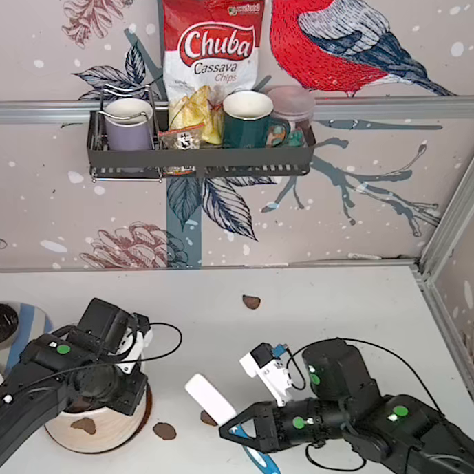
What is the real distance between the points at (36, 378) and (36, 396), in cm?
2.3
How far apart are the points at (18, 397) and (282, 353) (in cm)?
36.8
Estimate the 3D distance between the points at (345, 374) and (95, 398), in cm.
32.9
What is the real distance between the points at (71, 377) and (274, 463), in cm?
32.2
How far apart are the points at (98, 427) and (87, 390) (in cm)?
24.6
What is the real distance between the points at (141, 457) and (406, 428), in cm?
52.5
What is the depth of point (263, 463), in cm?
69.9
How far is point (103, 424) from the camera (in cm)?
82.7
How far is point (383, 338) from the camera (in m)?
1.103
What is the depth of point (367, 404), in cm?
60.9
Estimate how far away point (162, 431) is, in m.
0.956
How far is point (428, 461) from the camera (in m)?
0.523
